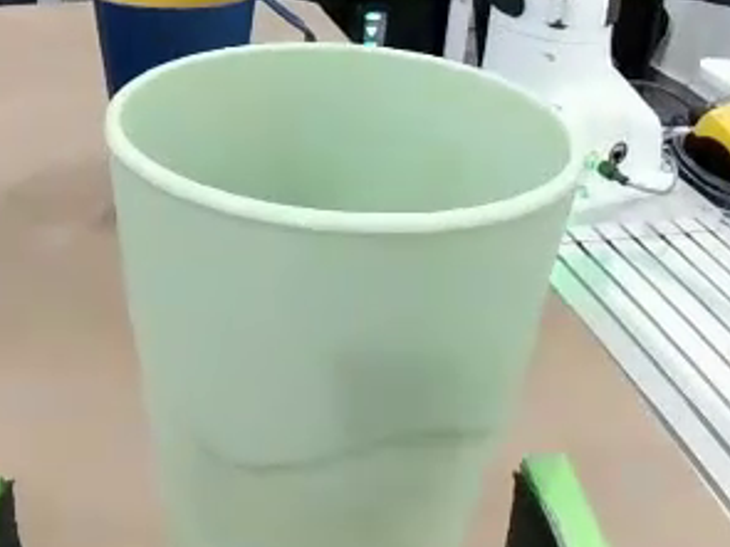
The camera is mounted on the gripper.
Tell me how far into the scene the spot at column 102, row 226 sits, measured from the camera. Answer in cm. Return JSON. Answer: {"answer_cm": 43.2}
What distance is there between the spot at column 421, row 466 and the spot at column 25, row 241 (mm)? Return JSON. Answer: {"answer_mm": 316}
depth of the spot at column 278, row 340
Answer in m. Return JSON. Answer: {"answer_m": 0.133}
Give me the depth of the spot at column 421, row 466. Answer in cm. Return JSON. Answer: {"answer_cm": 15.3}
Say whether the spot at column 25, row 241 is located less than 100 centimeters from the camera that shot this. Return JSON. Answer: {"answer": true}
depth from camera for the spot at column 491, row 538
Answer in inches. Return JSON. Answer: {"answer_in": 11.2}
